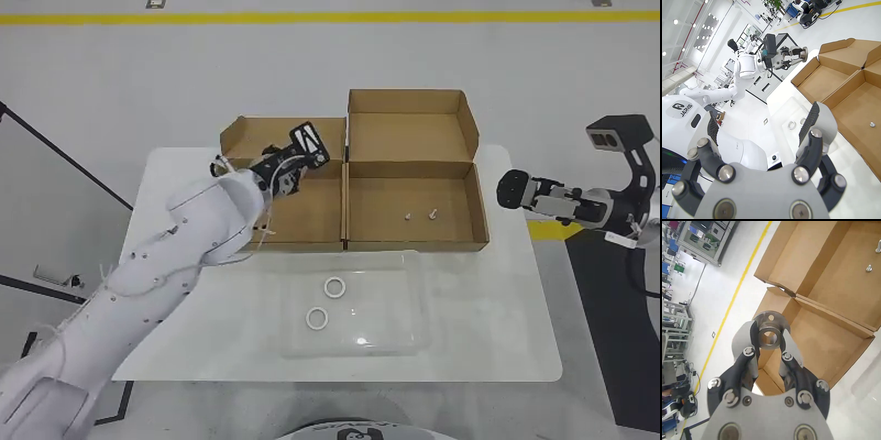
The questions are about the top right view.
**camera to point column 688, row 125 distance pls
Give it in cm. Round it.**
32

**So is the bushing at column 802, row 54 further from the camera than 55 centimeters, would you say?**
nope

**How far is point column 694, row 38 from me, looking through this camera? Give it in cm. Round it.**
413

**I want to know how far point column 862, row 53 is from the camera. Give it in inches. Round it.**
17

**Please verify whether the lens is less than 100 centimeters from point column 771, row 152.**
nope

